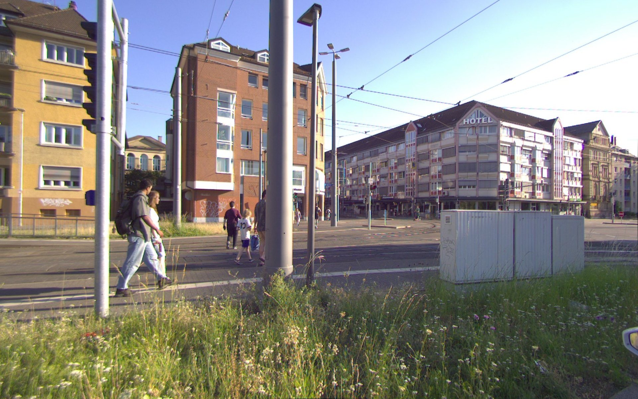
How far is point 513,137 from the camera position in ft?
192

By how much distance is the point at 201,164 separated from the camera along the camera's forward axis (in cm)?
3265

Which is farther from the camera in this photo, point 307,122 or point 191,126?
point 191,126

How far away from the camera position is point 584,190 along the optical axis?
7350cm

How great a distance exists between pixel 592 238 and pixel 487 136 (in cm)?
4568

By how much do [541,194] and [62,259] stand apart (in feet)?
245

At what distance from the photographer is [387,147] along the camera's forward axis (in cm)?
7672

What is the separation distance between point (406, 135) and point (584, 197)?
42980 mm

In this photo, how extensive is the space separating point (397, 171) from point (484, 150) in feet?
67.3

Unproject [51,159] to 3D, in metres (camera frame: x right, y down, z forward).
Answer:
(-21.82, -3.27, 26.45)

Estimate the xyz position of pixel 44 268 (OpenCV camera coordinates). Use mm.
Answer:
(-6123, 1403, 7216)

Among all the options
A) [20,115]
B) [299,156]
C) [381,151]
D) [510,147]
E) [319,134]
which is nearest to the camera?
[20,115]

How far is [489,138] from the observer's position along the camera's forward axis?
56633mm

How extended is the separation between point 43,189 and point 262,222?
1204 inches

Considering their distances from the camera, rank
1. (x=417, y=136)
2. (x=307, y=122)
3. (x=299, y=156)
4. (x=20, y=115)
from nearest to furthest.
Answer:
1. (x=307, y=122)
2. (x=20, y=115)
3. (x=299, y=156)
4. (x=417, y=136)

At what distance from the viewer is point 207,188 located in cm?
3392

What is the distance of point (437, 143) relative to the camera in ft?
204

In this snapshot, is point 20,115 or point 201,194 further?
point 201,194

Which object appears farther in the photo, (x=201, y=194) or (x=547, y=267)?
(x=201, y=194)

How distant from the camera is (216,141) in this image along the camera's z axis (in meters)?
33.9

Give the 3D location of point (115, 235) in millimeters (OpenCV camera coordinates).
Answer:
(-3082, 483, 4894)

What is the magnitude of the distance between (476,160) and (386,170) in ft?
75.9

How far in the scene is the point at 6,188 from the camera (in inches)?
989
